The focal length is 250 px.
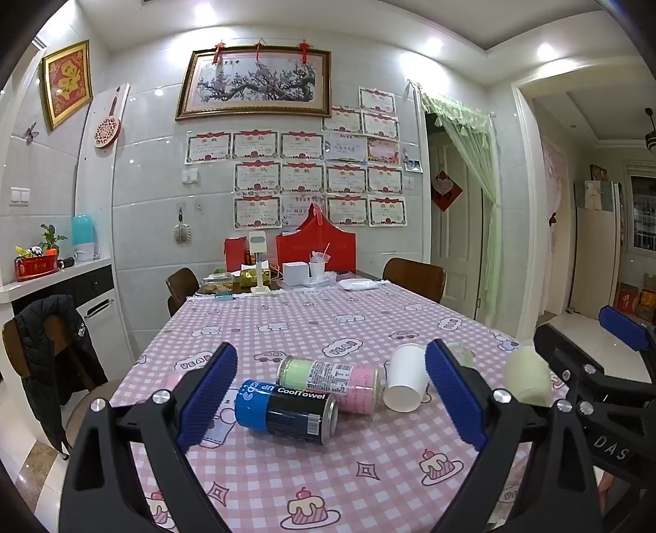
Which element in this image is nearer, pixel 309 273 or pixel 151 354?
pixel 151 354

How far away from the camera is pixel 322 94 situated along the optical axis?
1.315 metres

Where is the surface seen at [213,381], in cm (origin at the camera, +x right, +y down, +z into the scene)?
(-4.5, 4.2, 8.4)

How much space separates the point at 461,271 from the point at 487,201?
2.459ft

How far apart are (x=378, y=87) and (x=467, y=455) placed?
1971 mm

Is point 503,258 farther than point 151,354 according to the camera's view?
Yes

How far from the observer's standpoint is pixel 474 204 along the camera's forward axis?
2075 millimetres

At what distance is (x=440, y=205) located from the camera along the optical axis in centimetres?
234.1

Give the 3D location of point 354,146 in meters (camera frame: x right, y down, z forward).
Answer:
(0.151, -0.805, 1.456)

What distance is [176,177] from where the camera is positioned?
118.8cm

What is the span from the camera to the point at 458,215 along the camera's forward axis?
222.0cm

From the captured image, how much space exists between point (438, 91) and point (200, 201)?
2005 mm

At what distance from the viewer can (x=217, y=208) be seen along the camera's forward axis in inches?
51.12

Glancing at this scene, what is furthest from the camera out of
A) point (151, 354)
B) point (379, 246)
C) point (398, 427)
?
point (379, 246)

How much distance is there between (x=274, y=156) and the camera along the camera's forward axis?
4.382 feet

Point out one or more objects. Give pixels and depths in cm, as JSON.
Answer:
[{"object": "pink checked tablecloth", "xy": [328, 484], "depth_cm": 19.2}, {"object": "white paper cup", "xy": [406, 377], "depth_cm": 30.4}, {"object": "pale green cup", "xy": [528, 379], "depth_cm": 22.9}]

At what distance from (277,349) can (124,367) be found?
1.412 metres

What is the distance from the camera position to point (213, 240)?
52.02 inches
